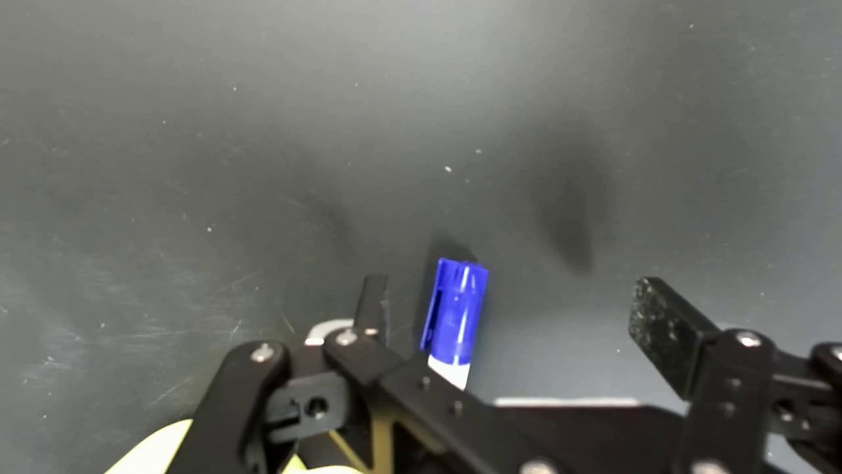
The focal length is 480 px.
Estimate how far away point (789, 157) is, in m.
0.18
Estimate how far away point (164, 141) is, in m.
0.18
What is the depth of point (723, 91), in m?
0.18
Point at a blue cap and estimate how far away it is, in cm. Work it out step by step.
Position in the image: (460, 275)
Edge pixels: (443, 362), (464, 262)
Size in the image = √((464 - 443)² + (362 - 262)²) = 102 px
Physical size ≈ 3.9 cm
Depth = focal length × physical size / size in the image = 480 × 3.9 / 102 = 18.4 cm
